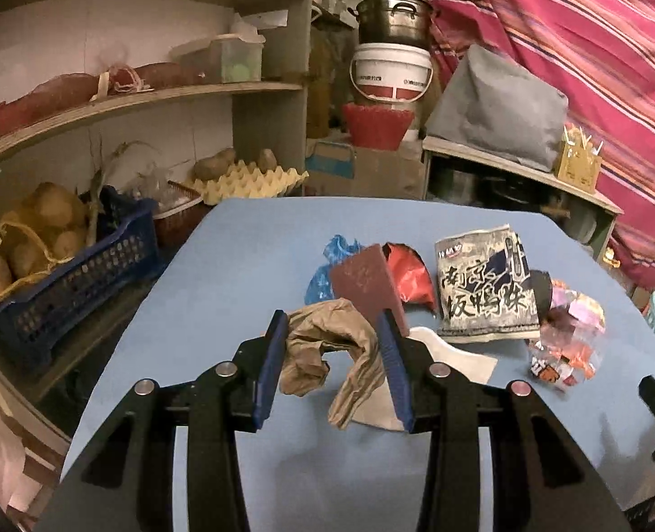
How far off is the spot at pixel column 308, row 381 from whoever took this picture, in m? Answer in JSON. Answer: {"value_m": 0.123}
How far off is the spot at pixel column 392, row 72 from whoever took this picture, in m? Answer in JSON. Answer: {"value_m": 0.779}
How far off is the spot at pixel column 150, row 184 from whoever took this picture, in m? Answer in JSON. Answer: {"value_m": 0.453}
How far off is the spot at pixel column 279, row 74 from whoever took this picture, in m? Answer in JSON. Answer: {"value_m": 0.649}
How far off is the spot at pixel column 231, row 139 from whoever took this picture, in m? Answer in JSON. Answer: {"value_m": 0.822}
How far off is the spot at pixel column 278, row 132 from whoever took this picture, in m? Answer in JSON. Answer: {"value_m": 0.760}
